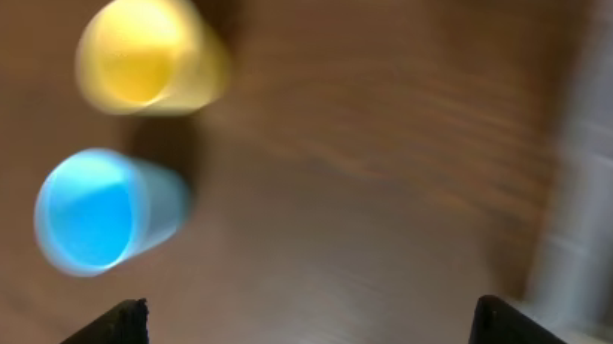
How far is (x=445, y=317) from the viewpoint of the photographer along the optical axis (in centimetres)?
34.3

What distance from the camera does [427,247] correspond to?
0.347 m

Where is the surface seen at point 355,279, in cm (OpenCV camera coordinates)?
(3.6, 7.8, 35.7)

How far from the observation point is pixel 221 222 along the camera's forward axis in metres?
0.381

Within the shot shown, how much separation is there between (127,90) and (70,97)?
11.9 cm

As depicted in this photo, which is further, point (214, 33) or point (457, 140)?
point (214, 33)

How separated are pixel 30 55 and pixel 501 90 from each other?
0.398 metres

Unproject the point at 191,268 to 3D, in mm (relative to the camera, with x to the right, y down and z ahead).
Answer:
(-91, 77, 385)

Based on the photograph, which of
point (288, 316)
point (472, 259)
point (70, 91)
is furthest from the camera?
point (70, 91)

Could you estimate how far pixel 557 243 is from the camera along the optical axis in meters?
0.328

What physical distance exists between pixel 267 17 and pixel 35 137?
9.17 inches

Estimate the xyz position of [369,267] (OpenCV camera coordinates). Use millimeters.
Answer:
(45, 69, 355)

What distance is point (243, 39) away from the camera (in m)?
0.382

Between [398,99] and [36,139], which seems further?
[36,139]

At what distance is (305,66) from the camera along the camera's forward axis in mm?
371

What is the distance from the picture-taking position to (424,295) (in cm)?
34.6

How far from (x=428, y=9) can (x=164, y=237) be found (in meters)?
0.260

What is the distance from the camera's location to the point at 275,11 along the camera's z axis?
377 millimetres

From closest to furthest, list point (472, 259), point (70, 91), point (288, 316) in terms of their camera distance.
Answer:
point (472, 259) < point (288, 316) < point (70, 91)

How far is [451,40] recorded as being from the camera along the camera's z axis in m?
0.347

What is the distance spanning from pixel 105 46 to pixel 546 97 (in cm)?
30.5

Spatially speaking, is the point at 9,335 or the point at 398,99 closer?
the point at 398,99

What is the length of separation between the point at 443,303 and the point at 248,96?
211 mm
